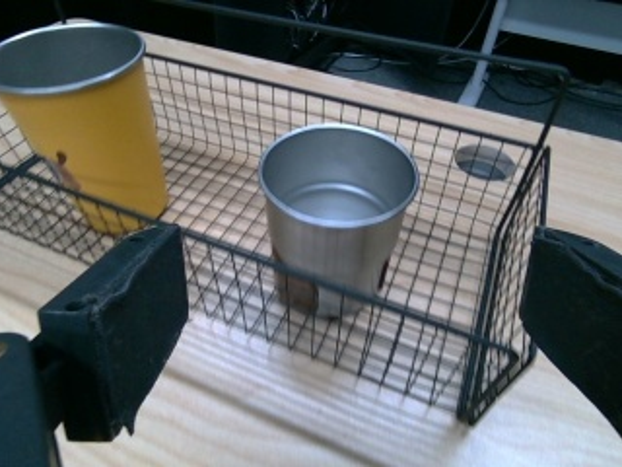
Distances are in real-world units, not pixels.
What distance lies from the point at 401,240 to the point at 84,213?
0.214 m

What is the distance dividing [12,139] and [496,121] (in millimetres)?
439

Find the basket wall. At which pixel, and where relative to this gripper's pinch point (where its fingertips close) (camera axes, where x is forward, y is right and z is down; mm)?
(500, 253), offset (163, 114, 5)

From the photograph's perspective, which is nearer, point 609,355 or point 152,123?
point 609,355

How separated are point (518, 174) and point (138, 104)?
0.290 m

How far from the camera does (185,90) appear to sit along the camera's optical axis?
430 millimetres

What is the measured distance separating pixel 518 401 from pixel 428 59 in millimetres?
1564

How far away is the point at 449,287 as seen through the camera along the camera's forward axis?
0.869 ft

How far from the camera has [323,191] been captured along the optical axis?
252 millimetres

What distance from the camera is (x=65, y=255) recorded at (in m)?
0.281

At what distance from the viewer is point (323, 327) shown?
0.803ft

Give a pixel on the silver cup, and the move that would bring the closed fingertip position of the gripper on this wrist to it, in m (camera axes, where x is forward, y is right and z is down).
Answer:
(341, 209), offset (0.131, 0.007, -0.023)

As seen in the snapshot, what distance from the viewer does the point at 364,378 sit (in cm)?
22.4

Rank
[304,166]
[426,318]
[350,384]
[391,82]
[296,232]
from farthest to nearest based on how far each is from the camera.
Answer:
[391,82] → [304,166] → [350,384] → [296,232] → [426,318]

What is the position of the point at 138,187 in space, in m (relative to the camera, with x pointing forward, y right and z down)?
(0.274, -0.111, -0.030)

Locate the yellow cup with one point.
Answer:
(86, 117)

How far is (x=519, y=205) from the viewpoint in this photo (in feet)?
0.886

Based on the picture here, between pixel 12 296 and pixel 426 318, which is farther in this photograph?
pixel 12 296

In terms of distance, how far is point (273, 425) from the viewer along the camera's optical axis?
0.207 meters

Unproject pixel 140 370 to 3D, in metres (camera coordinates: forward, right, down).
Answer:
(0.076, -0.031, 0.025)
